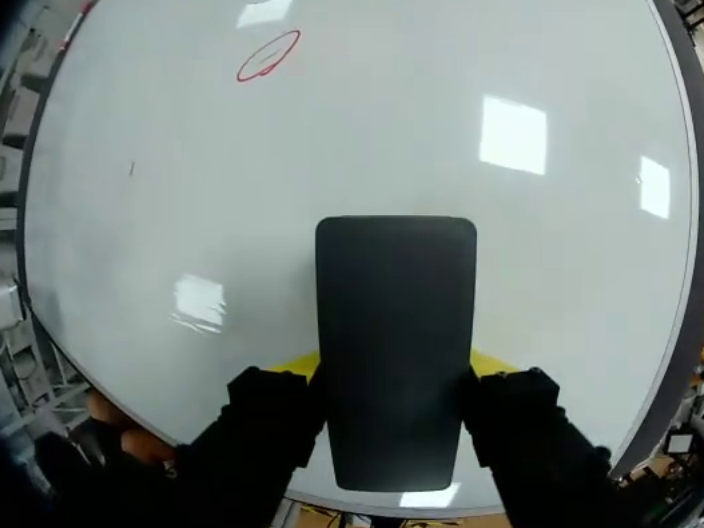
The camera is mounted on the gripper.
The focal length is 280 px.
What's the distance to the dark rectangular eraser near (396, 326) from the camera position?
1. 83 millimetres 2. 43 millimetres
1
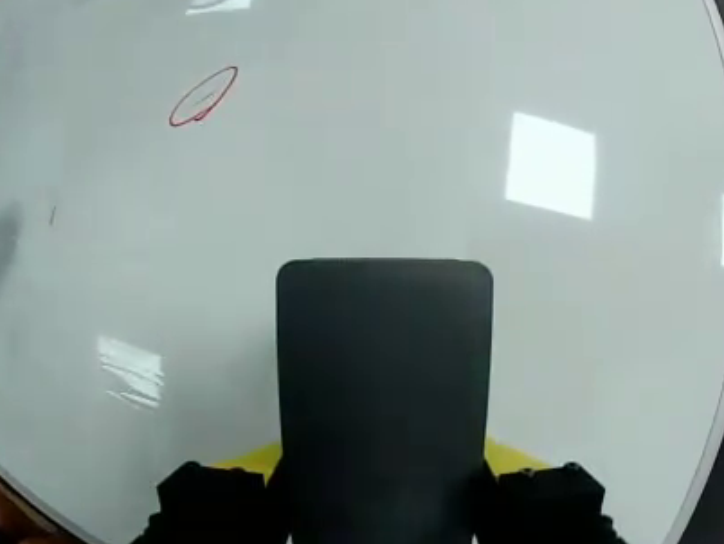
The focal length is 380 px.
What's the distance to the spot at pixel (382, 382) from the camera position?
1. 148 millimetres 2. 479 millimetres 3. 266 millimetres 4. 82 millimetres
4
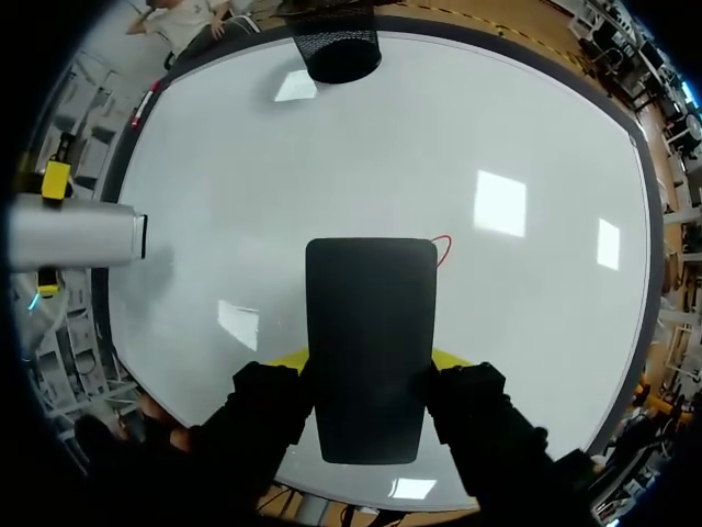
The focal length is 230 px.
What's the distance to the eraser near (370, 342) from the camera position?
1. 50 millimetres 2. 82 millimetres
2
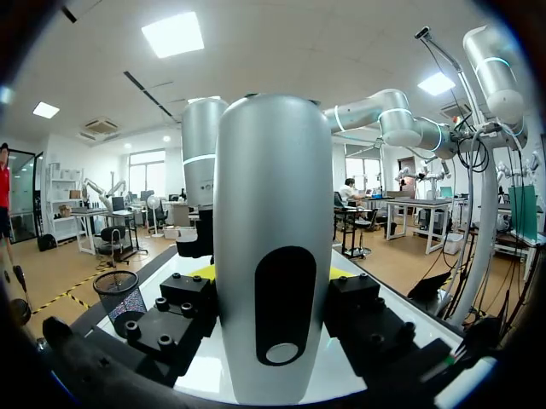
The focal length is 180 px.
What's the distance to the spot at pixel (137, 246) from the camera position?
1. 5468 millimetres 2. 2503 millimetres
2
